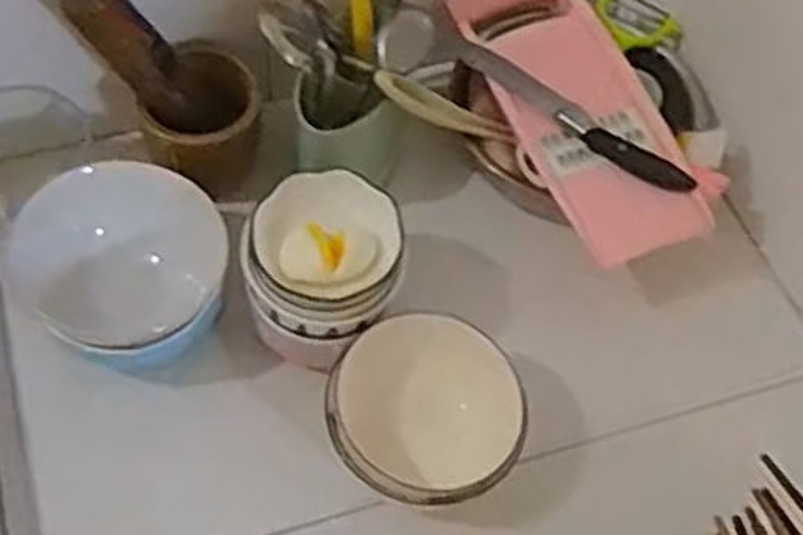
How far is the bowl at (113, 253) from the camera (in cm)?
72.8
